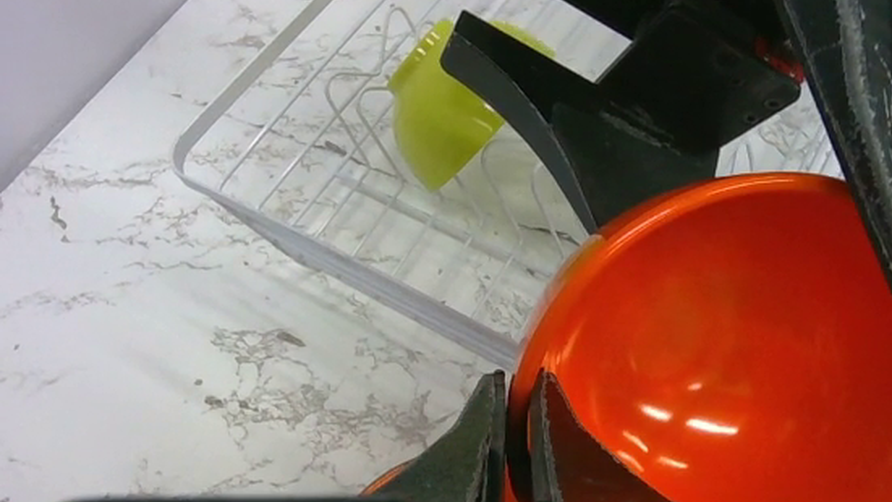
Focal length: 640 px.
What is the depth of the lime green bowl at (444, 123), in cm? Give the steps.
Actual size ≈ 6.9 cm
Opposite edges: (409, 55), (466, 163)
Size in pixels = sqrt((466 - 409)^2 + (163 - 55)^2) = 122 px
Distance from the camera = focal length * actual size / size in pixels = 640 * 6.9 / 122 = 36.2 cm
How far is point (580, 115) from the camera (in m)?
0.201
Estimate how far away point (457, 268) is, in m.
0.416
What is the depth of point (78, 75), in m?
0.489
